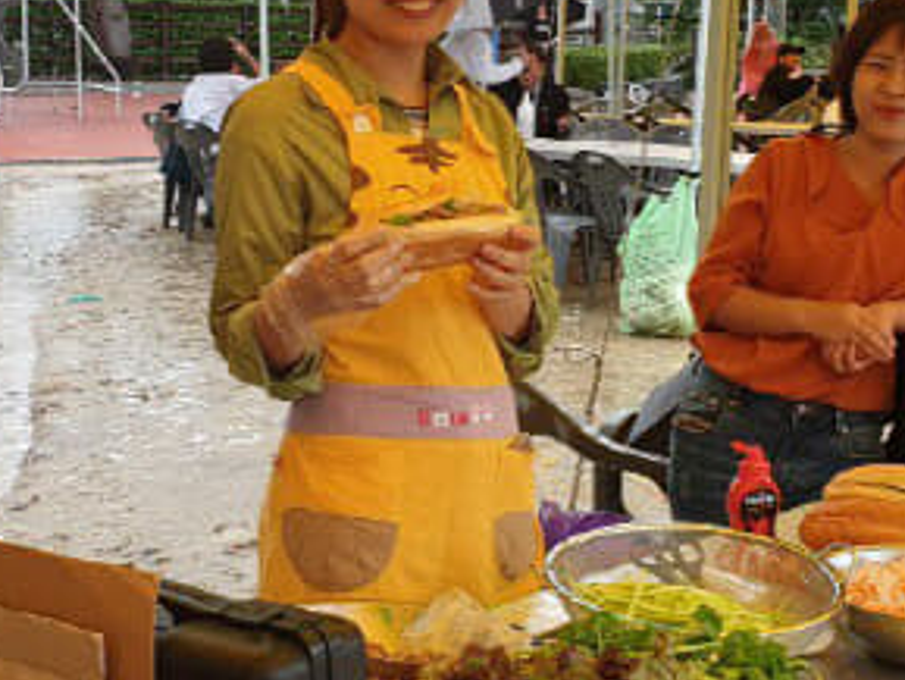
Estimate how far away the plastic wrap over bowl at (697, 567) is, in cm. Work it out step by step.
Edge pixels: (551, 550), (842, 609)
Real size ≈ 40.1 cm
Size in pixels = √((842 − 551)² + (609 − 550)²) = 297 px
Focal length ≈ 1510 px
Depth = focal length × real size ÷ size in pixels = 1510 × 40.1 ÷ 297 = 203.9 cm
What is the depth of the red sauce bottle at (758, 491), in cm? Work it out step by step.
Edge pixels: (758, 444), (742, 532)
Real size ≈ 14.0 cm
Size in pixels = √((758 − 742)² + (532 − 444)²) = 89 px
Depth = focal length × real size ÷ size in pixels = 1510 × 14.0 ÷ 89 = 237.5 cm
